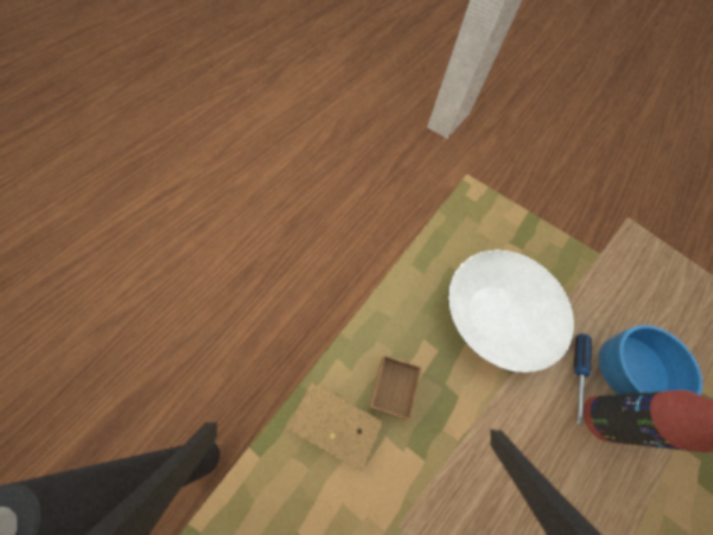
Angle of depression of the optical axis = 65 degrees
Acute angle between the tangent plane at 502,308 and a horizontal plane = 0 degrees
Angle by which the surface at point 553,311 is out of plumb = 47 degrees
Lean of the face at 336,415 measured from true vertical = 90 degrees
